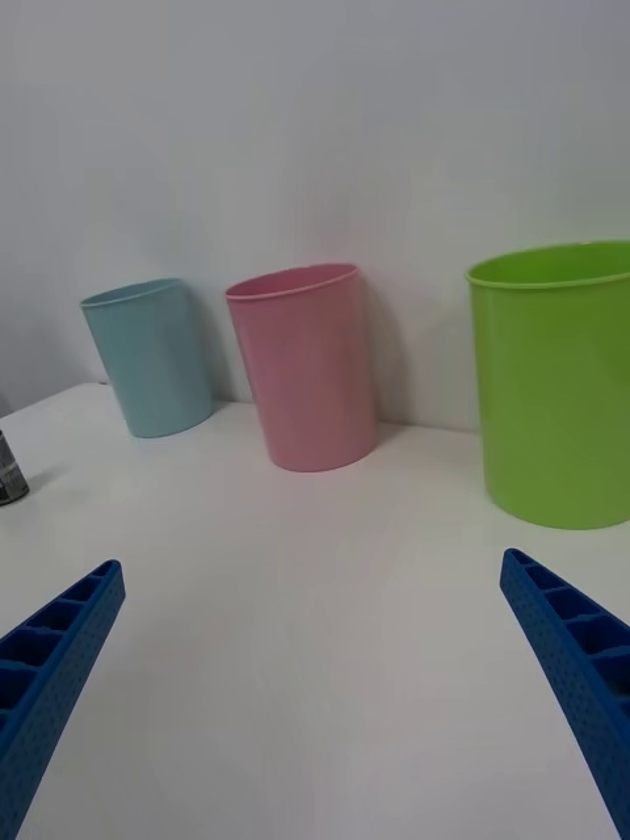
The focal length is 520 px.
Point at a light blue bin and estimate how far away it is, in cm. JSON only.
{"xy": [151, 351], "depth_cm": 73.7}
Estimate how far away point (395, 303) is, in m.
0.605
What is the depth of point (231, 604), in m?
0.457
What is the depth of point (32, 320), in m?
1.145
